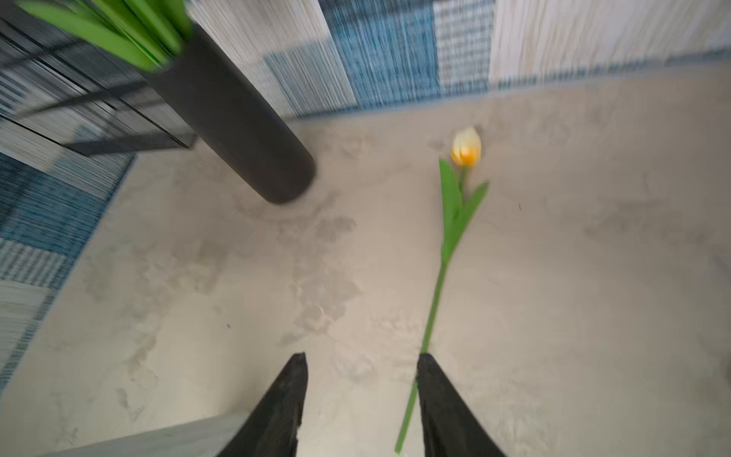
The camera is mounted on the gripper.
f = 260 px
Query: Viewed in portrait after a clockwise quarter-turn, does the black vase lie toward the bottom or top? Format: JSON
Result: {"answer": "top"}
Query: If the gripper pulled the black vase sideways toward itself, which way would the black vase slide, right or left, from the camera's view? Format: JSON
Result: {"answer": "right"}
